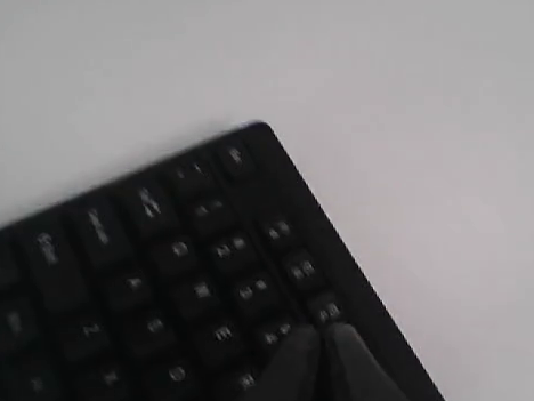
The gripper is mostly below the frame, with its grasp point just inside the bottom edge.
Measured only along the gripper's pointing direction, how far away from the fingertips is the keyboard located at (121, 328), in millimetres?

Around 71 mm to go.

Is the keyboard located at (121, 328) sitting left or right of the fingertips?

That's left.

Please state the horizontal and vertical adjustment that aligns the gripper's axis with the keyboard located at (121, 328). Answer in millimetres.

Move 67 mm to the left and 23 mm down.

